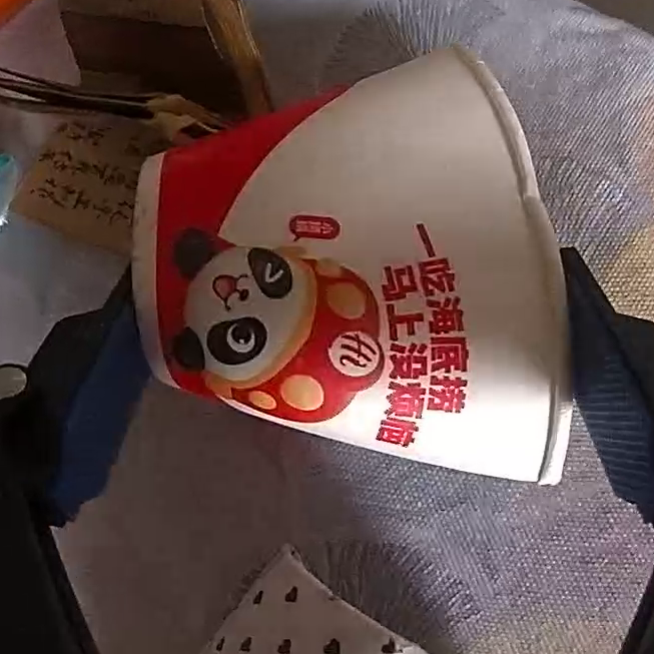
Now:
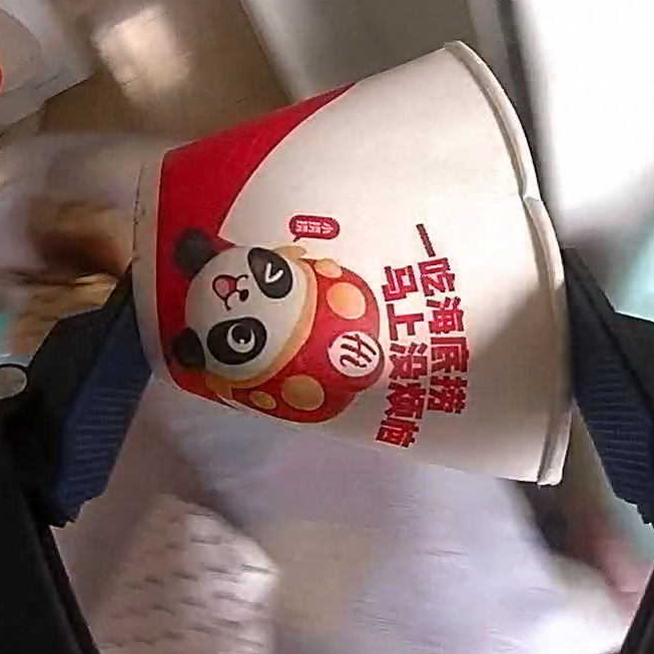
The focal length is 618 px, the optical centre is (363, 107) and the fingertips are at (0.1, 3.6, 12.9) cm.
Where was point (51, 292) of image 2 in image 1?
[85, 122]
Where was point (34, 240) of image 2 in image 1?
[72, 45]
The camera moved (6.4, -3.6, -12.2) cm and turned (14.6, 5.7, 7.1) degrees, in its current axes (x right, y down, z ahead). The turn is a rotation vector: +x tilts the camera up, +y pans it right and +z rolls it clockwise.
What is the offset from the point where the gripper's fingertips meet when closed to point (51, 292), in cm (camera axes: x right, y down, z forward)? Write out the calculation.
Same point in image 1: (85, 122)
Lens distortion: too large to triangulate
Estimated depth ≈ 27.1 cm
Right of the camera ≈ -15.7 cm
Down from the camera ≈ 9.3 cm
From the fingertips = (right, down, depth) − fingertips = (-15.7, 9.3, 27.1) − (0.1, 3.6, 12.9) = (-15.8, 5.7, 14.2) cm
If I closed now, would that point be between the fingertips? no
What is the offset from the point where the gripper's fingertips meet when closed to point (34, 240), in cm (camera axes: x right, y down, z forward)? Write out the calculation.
Same point in image 1: (72, 45)
Lens distortion: too large to triangulate
Estimated depth ≈ 28.4 cm
Right of the camera ≈ -17.2 cm
Down from the camera ≈ 7.0 cm
From the fingertips = (right, down, depth) − fingertips = (-17.2, 7.0, 28.4) − (0.1, 3.6, 12.9) = (-17.3, 3.4, 15.5) cm
If I closed now, would that point be between the fingertips? no
